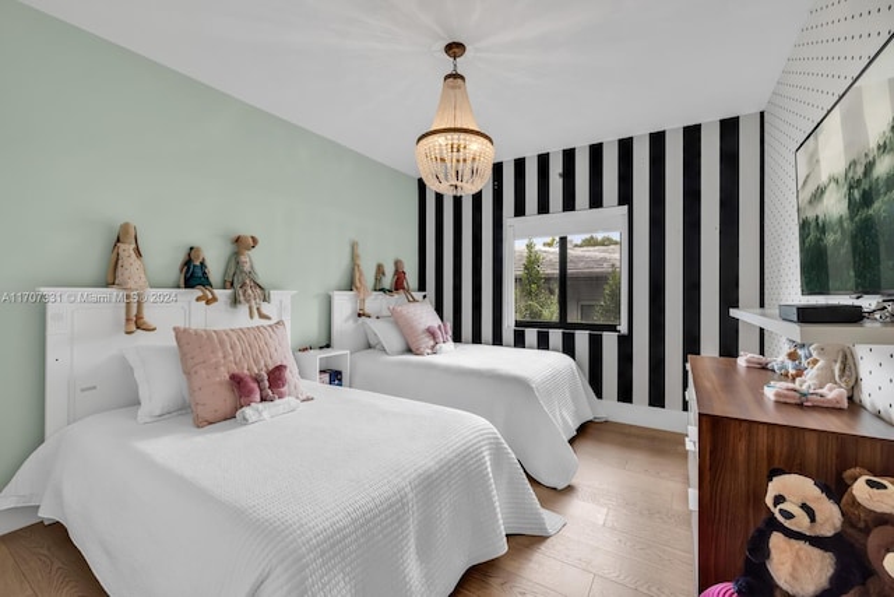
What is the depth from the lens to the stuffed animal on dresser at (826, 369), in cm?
141.8
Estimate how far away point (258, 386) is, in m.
1.86
